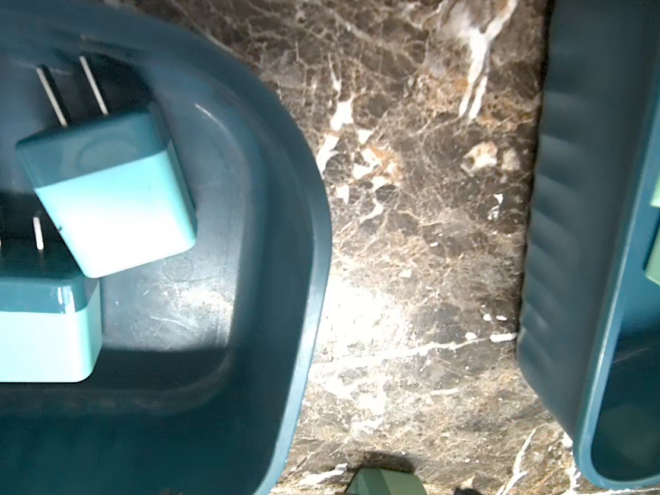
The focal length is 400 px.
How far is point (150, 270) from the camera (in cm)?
16.3
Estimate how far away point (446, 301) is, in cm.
20.5
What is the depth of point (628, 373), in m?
0.235
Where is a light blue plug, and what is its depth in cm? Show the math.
Location: (105, 174)
Opposite edges: (47, 212), (181, 171)
Size in the image = √((181 − 47)² + (212 − 171)²) = 140 px
Real size ≈ 4.2 cm
Depth = focal length × real size / size in the image = 400 × 4.2 / 140 = 12.0 cm
